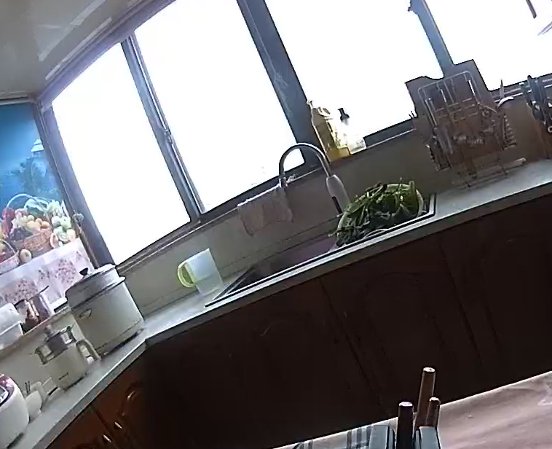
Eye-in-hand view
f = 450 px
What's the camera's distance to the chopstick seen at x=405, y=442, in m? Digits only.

0.10

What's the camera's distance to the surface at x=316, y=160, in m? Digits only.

1.75

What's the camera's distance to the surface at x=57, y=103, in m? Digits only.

2.38

